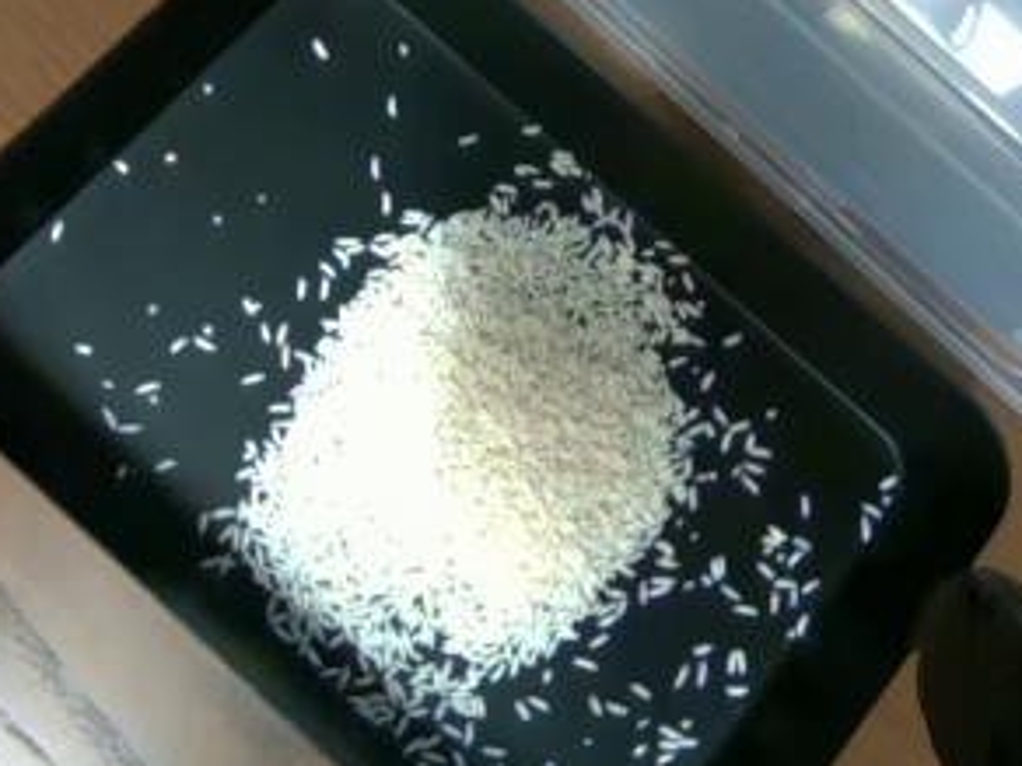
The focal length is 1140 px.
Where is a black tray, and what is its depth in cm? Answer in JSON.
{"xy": [194, 232], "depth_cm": 34.1}
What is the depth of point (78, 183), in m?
0.34
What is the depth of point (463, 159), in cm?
35.6
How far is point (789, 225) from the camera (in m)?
0.36
